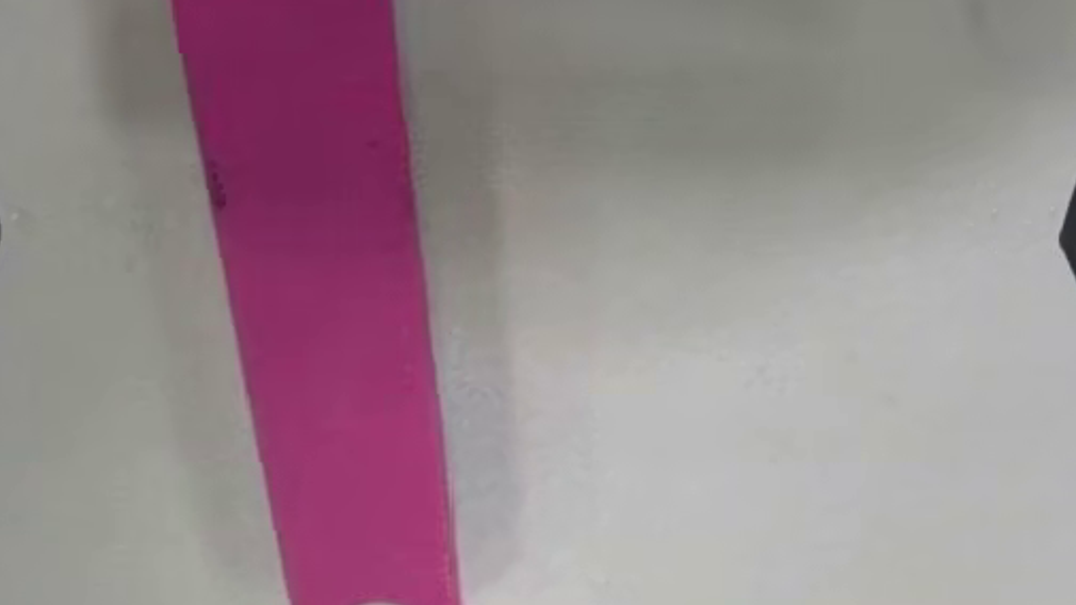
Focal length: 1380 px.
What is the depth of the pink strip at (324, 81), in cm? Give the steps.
Physical size ≈ 2.0 cm
Edges: (190, 106), (400, 68)
Apparent size = √((400 − 190)² + (106 − 68)²) = 213 px
Depth = focal length × physical size ÷ apparent size = 1380 × 2.0 ÷ 213 = 13.0 cm
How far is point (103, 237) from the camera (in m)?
0.146
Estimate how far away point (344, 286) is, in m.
0.138
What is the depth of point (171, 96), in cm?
13.8
